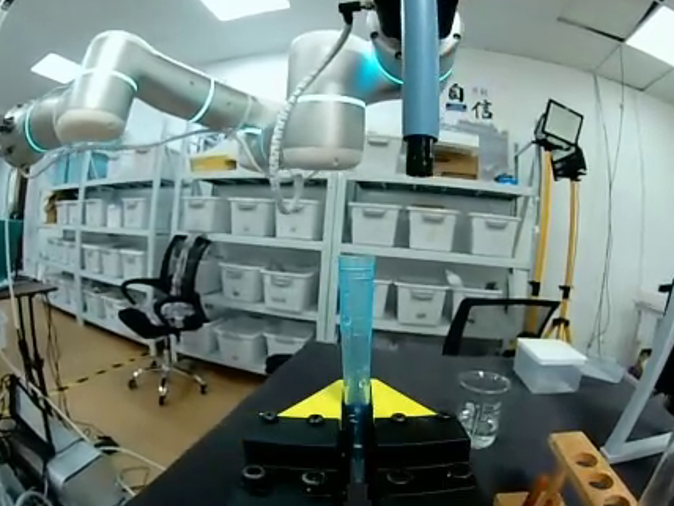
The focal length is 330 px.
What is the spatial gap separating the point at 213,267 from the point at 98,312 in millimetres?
1495

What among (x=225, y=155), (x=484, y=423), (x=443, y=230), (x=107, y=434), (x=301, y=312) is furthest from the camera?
(x=225, y=155)

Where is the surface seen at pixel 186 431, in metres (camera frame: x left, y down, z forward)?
(0.767, 0.875, 1.367)

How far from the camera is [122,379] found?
5.712 ft

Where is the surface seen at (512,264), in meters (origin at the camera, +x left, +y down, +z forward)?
(-0.982, 0.057, 1.683)

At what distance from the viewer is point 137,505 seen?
0.610ft

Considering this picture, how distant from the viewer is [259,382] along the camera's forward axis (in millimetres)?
2070

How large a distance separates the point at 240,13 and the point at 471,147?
1939mm

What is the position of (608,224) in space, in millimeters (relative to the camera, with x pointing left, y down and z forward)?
(-2083, -240, 1929)

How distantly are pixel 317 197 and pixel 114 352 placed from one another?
6.592 ft

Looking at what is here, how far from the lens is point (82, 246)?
2525 millimetres

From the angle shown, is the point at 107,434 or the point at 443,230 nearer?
the point at 107,434

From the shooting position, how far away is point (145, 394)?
162.3 centimetres

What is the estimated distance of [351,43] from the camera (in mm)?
342

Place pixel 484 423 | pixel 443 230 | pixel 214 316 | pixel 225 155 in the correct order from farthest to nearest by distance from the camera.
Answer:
1. pixel 214 316
2. pixel 225 155
3. pixel 443 230
4. pixel 484 423

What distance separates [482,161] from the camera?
85.94 inches

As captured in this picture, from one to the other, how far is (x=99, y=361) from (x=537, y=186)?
312.5cm

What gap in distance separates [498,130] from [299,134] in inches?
90.70

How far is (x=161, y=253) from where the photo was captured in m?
2.346

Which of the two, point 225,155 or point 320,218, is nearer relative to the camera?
point 320,218

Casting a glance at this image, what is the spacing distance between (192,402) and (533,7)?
3.255 meters

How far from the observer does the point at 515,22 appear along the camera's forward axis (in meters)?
1.676

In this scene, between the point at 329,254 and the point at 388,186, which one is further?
the point at 388,186
